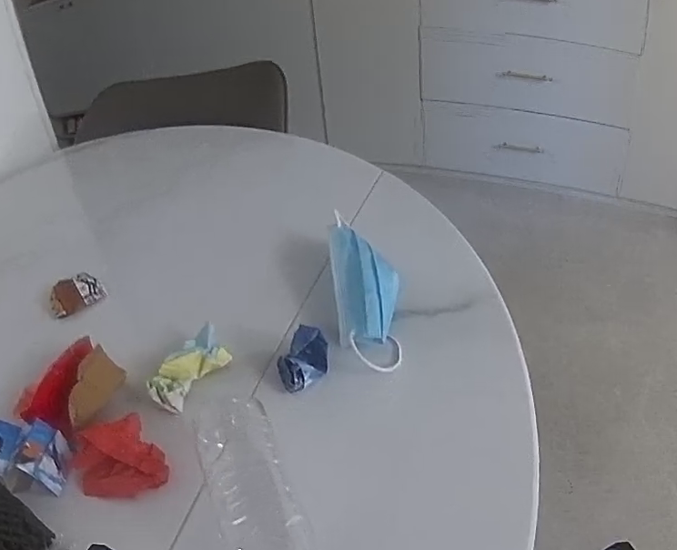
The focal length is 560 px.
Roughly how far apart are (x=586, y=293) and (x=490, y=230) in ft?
1.415

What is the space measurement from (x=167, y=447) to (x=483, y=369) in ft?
0.894

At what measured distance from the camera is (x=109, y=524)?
0.374 m

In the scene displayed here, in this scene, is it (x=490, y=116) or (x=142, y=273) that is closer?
(x=142, y=273)

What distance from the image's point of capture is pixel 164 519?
37.5 cm

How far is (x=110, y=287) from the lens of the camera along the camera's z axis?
2.023ft

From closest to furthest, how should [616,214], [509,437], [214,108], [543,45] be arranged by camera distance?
1. [509,437]
2. [214,108]
3. [543,45]
4. [616,214]

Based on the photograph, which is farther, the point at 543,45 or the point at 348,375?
the point at 543,45

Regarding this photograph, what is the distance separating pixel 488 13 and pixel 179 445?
6.087 feet

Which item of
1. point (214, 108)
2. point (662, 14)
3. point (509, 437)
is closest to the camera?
point (509, 437)

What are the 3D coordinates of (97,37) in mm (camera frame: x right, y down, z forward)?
(-1113, -1169, 2322)

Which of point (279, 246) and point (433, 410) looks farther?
point (279, 246)

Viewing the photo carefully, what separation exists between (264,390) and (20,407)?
0.231 meters

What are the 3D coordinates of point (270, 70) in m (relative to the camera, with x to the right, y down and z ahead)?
(-0.117, -0.359, 0.930)

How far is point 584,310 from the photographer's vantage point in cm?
157.6

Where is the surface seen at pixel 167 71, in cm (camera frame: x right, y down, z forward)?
(-75.8, -94.6, 235.3)

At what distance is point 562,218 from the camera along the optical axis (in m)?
1.976

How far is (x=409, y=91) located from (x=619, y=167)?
84.3 centimetres

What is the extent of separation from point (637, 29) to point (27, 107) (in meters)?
1.821

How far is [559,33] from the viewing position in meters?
1.738

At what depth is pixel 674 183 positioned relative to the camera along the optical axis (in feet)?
6.166

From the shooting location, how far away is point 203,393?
1.542 ft

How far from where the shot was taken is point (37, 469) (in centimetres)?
38.3
